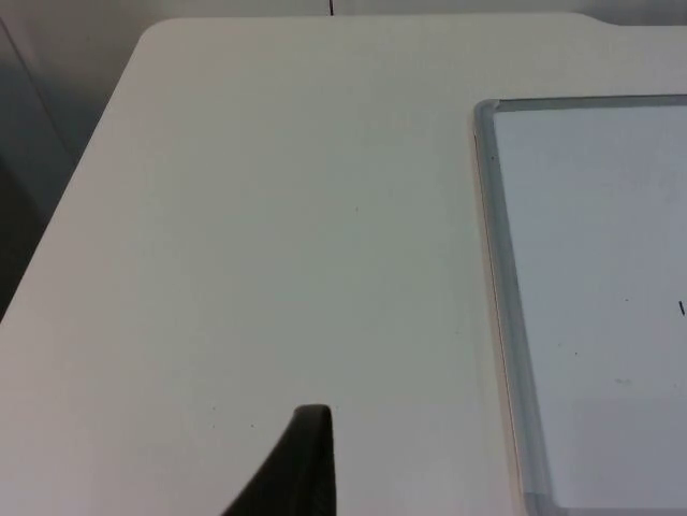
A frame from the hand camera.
i need the depth for point x=503, y=463
A: 392 mm
B: 1821 mm
C: 182 mm
D: 845 mm
A: 392 mm

Of point x=227, y=310 and point x=381, y=155, which one is farther from the camera?
A: point x=227, y=310
B: point x=381, y=155
B: point x=381, y=155

How far back from the lens is point x=10, y=86?
A: 1778 mm
B: 844 mm
C: 1225 mm
B: 844 mm

Calculate the distance from point x=10, y=86 to point x=381, y=155.
A: 1837 mm
B: 298 mm
C: 1002 mm
D: 546 mm
D: 546 mm

what is distance of point x=423, y=433 to the camera
A: 189 mm
B: 407 mm
B: 407 mm

